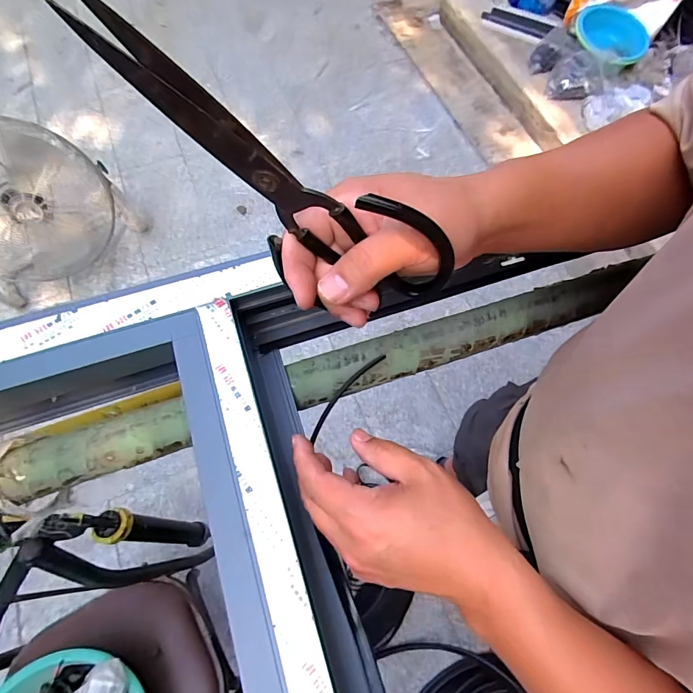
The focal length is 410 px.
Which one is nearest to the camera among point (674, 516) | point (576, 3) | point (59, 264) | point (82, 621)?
point (674, 516)

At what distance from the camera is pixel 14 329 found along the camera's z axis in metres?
0.356

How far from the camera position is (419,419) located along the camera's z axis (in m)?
1.446

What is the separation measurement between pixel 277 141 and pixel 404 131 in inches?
25.23

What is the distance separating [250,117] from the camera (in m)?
2.141

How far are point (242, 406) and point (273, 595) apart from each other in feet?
0.431

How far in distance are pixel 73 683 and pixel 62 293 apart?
1.473 metres

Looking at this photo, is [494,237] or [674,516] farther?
[494,237]

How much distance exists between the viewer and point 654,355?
9.27 inches

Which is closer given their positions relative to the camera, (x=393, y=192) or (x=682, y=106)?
(x=393, y=192)

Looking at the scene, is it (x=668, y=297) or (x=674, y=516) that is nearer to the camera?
(x=674, y=516)

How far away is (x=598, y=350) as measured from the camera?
0.925ft

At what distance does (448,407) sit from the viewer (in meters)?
1.448

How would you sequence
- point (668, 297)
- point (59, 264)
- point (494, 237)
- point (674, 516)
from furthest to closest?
1. point (59, 264)
2. point (494, 237)
3. point (668, 297)
4. point (674, 516)

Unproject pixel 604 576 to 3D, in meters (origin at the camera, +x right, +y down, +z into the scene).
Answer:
(0.183, 0.163, 0.268)

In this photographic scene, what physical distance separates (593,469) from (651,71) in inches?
105.51

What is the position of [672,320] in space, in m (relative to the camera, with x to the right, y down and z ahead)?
(0.194, -0.016, 0.227)

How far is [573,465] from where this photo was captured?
29.0 centimetres

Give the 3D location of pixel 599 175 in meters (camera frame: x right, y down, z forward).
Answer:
(0.195, -0.131, 0.303)

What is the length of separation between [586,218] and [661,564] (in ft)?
0.813

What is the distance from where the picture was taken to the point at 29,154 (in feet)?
5.095

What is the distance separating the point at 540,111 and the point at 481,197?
2.128 metres

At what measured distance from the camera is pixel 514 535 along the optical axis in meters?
0.382
